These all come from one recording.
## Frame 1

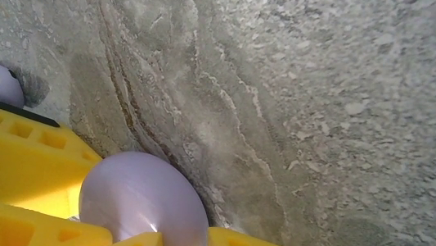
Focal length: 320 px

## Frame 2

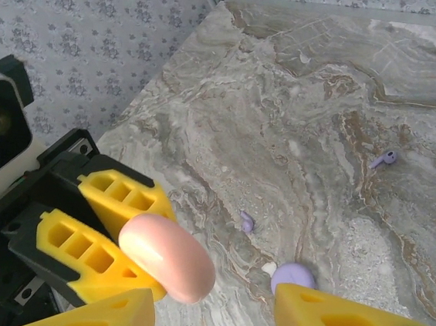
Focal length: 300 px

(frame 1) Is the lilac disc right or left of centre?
left
